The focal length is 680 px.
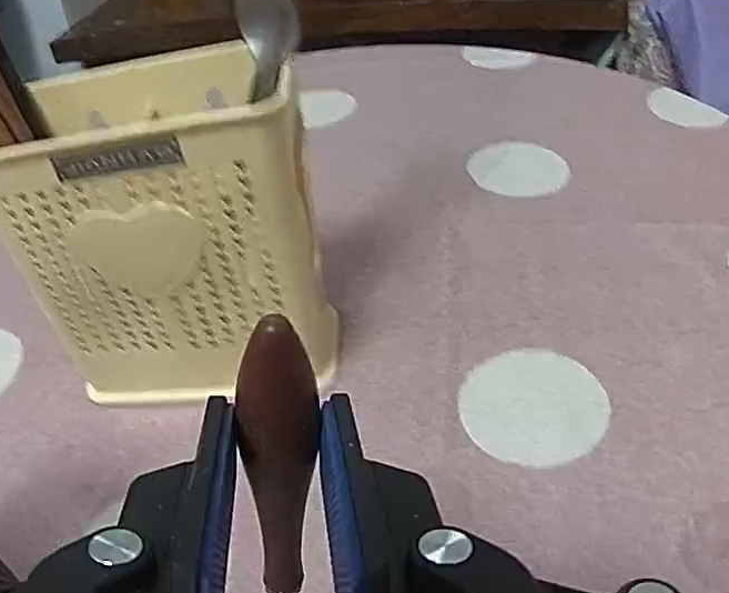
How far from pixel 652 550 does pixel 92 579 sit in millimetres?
244

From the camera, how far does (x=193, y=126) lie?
0.231 meters

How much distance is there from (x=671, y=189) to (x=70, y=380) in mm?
397

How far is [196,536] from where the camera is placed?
0.275 feet

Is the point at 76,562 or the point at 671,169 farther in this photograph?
the point at 671,169

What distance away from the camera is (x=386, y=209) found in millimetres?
445

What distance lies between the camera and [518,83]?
56.1cm

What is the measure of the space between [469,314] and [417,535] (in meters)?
0.283

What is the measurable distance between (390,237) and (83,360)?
0.199 meters

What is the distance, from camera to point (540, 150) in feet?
1.571

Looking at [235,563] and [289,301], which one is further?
[289,301]

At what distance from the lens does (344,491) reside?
0.315 ft

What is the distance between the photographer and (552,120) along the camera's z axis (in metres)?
0.508

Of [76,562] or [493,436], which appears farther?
[493,436]

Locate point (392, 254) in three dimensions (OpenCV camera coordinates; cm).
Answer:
(1.7, -2.5, 41.1)

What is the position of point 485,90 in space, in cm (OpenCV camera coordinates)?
(10.6, -17.3, 55.9)

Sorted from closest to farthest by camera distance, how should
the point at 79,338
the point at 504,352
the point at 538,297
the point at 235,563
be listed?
the point at 235,563 → the point at 79,338 → the point at 504,352 → the point at 538,297

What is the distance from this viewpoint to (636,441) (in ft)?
0.954

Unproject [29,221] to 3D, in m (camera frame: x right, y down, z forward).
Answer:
(-0.140, -0.030, 0.261)

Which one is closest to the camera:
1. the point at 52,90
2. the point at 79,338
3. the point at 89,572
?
the point at 89,572

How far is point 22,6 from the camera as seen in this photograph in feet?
3.012

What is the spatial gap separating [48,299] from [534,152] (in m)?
0.344

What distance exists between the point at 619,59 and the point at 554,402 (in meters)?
0.589
